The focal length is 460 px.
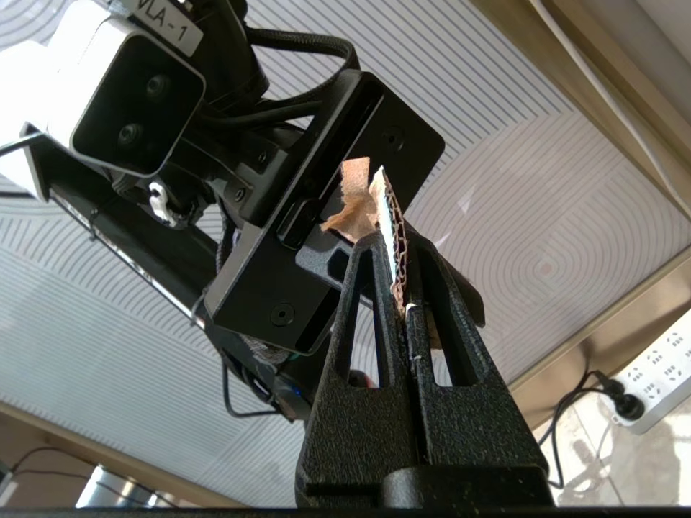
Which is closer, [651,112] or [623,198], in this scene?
[651,112]

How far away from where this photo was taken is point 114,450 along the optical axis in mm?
1033

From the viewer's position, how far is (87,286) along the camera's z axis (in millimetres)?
819

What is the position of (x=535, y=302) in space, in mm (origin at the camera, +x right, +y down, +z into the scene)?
(327, 74, 798)

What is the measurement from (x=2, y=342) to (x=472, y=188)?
891mm

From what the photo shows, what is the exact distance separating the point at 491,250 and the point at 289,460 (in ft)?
2.082

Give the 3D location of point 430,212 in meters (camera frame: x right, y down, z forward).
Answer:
(0.132, -0.072, 0.720)

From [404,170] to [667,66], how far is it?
0.486 meters

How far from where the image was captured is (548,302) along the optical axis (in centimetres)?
79.7

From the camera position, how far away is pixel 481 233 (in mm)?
733

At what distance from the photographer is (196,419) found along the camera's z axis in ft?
3.203

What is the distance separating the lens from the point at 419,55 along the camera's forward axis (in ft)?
1.985

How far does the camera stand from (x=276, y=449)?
101.5 cm

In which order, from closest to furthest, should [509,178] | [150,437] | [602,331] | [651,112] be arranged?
[651,112], [509,178], [602,331], [150,437]

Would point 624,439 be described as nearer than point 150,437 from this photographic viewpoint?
Yes

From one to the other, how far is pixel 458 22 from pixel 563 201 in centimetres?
30.3

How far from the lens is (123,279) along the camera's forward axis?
2.623ft

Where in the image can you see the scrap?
(389, 216)
